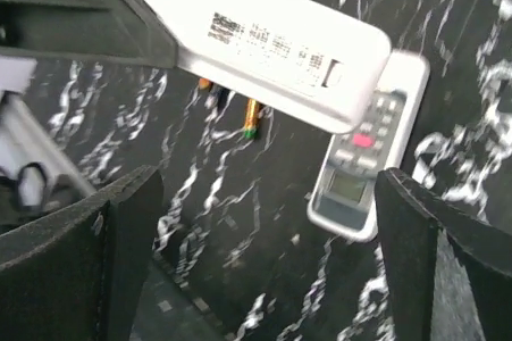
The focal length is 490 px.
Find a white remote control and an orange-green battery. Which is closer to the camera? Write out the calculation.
White remote control: at (366, 151), depth ~ 34.4 cm
Orange-green battery: at (252, 115), depth ~ 42.5 cm
Compare the depths: 34.4 < 42.5
Closer to the camera: white remote control
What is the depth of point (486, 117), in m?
0.319
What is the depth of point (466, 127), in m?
0.325
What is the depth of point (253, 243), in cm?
40.0
